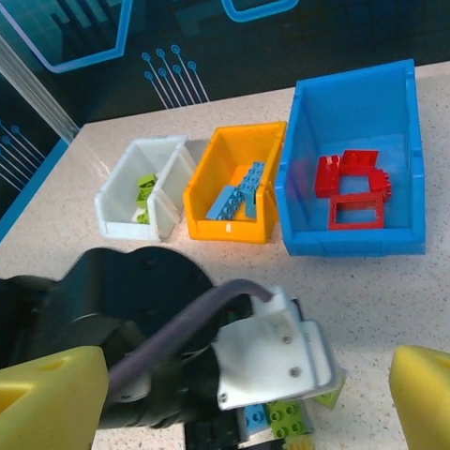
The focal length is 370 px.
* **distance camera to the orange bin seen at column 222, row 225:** 50.0 cm
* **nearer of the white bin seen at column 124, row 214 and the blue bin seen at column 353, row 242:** the blue bin
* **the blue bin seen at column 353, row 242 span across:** 15.1 cm
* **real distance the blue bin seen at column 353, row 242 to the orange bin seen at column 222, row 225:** 17.9 cm
